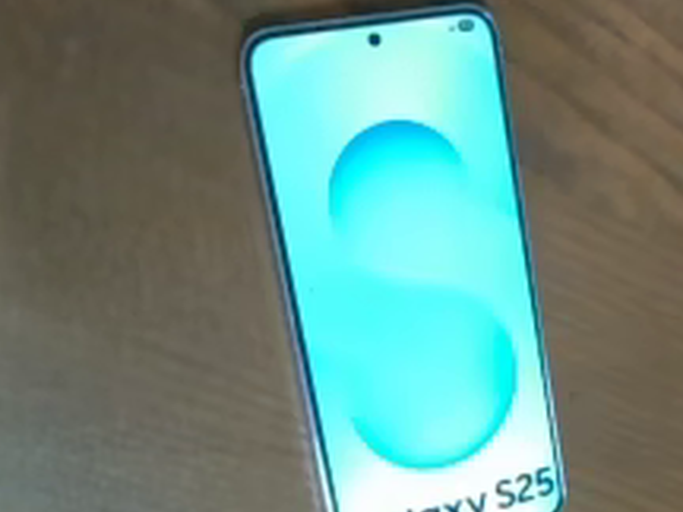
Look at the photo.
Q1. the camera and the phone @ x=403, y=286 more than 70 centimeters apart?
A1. no

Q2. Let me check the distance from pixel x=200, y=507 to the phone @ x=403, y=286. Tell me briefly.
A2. Somewhere around 7.8 centimeters.

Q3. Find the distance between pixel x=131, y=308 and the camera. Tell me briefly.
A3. Its depth is about 25.8 centimeters.

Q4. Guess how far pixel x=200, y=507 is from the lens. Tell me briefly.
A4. 26.4 centimeters.

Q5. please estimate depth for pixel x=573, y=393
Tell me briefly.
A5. Approximately 30.1 centimeters.

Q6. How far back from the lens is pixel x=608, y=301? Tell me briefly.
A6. The camera is 30.3 centimeters from pixel x=608, y=301.

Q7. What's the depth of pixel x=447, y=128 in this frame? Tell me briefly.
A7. Close to 27.6 centimeters.

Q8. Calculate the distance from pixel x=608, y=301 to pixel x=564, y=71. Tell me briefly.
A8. Estimated: 6.8 centimeters.

